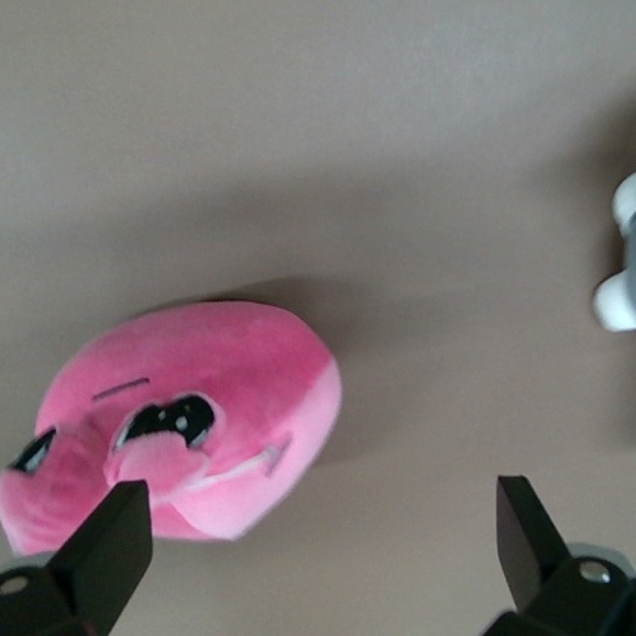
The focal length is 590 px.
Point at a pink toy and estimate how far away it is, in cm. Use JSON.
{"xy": [205, 401], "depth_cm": 28.2}
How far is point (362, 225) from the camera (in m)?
0.417
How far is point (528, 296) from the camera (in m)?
0.428
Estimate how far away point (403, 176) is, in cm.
40.8
